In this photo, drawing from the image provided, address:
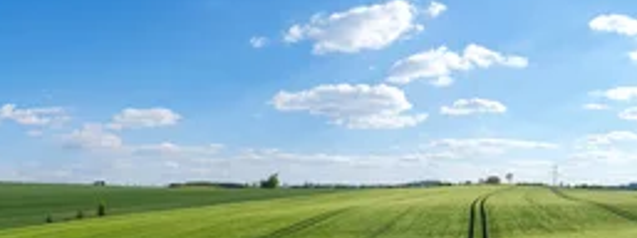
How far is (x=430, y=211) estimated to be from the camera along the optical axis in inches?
2781

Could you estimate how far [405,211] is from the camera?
7064 cm

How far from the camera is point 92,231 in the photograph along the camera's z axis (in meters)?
70.7

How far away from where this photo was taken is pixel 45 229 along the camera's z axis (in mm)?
78573

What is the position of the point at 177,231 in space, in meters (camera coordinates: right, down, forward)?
(-12.62, 10.69, 65.84)

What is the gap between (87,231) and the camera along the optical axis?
71.0 m

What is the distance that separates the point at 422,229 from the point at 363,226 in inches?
236

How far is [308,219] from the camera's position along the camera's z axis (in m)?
69.1

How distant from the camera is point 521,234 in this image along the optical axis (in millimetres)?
52865

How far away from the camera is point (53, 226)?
82194 mm

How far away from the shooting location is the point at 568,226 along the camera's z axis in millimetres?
56370

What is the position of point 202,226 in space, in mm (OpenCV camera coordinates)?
(-10761, 10605, 67910)

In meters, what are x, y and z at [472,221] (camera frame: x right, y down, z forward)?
(14.66, 9.84, 61.65)
